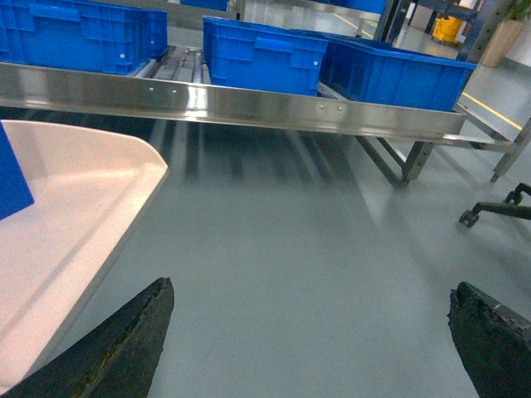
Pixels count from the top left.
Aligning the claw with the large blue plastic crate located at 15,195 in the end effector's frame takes 19.9 cm left and 4.5 cm down.
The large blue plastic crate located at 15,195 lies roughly 24.5 cm from the fingertips.
